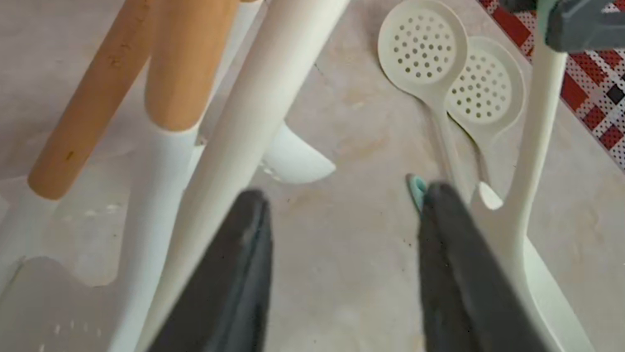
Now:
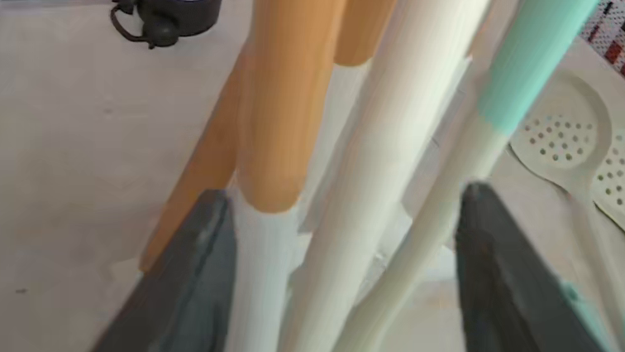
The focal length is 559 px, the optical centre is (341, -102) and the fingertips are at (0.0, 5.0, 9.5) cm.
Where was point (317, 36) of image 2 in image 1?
out of view
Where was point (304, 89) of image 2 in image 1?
[212, 27]
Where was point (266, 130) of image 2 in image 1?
[174, 62]
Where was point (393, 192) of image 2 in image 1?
[279, 112]
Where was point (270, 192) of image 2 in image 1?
[174, 115]
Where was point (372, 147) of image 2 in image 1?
[266, 75]
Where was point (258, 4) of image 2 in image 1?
out of view
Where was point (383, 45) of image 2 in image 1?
out of view
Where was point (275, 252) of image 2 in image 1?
[173, 163]
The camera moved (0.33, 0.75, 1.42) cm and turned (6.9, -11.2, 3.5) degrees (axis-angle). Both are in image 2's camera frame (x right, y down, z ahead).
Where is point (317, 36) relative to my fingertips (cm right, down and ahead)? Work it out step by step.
Match in image 1: out of view, so can't triangulate
Estimated depth ≈ 10.2 cm
Right of the camera = (x - centre x) · depth / focal length = (317 - 341) · 10.2 / 559 = -0.4 cm
Down from the camera = (y - centre y) · depth / focal length = (36 - (-102)) · 10.2 / 559 = 2.5 cm
Offset = (right, down, depth) - fingertips = (-0.4, 2.5, 10.2) - (0.0, 5.0, 9.5) = (-0.4, -2.5, 0.7) cm
Between the fingers? no
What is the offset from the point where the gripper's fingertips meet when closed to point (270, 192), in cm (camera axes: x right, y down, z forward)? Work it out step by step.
Match in image 1: (174, 115)
Lens distortion: small, but non-square pixels can throw off triangulation
Estimated depth ≈ 12.0 cm
Right of the camera ≈ -1.5 cm
Down from the camera ≈ 5.9 cm
Offset = (right, down, depth) - fingertips = (-1.5, 5.9, 12.0) - (0.0, 5.0, 9.5) = (-1.5, 0.9, 2.5) cm
Between the fingers? no
